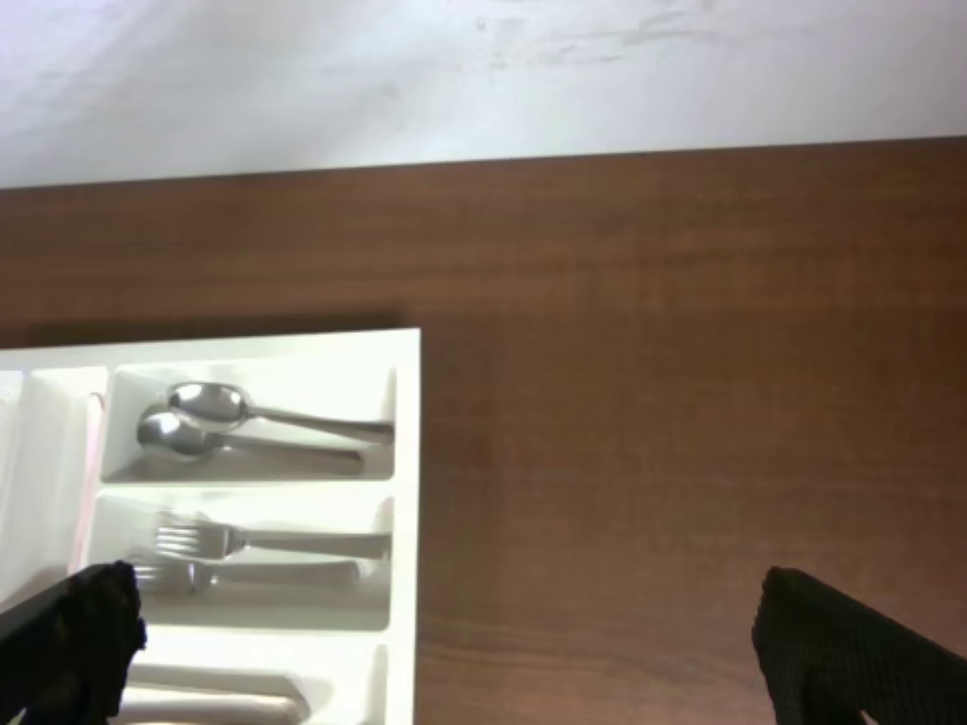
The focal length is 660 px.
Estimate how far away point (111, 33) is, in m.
0.481
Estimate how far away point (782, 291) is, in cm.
51.3
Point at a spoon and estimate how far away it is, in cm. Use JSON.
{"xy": [170, 440], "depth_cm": 53.2}
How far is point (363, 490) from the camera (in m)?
0.487
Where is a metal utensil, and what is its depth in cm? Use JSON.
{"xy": [206, 542], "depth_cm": 51.9}
